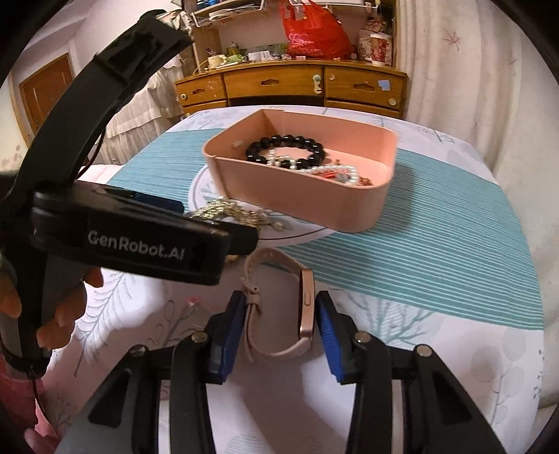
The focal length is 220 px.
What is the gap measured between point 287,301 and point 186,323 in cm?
7.2

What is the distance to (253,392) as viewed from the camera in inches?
3.92

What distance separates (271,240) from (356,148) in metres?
0.157

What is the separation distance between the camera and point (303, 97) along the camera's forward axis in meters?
0.802

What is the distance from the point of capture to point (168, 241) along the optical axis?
0.064m

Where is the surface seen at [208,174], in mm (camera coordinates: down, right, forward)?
(-80, -88, 241)

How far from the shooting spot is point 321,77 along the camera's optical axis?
693mm

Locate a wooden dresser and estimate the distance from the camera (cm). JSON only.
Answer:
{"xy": [290, 87], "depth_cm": 77.2}

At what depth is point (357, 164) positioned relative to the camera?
22.1 centimetres

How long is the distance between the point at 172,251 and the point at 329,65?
948mm

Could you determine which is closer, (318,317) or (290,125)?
(318,317)

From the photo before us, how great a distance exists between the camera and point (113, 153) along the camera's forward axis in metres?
1.271

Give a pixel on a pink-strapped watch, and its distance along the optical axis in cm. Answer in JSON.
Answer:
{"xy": [280, 307], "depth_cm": 13.3}

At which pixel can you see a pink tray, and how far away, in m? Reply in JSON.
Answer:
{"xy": [300, 206], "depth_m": 0.166}

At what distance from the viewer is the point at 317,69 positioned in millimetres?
670

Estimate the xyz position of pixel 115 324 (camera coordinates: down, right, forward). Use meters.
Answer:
(0.070, -0.138, 0.129)

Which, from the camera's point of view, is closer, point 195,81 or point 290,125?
point 290,125

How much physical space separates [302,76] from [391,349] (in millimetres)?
988

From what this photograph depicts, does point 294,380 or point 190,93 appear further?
point 190,93

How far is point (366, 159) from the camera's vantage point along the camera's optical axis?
226 millimetres
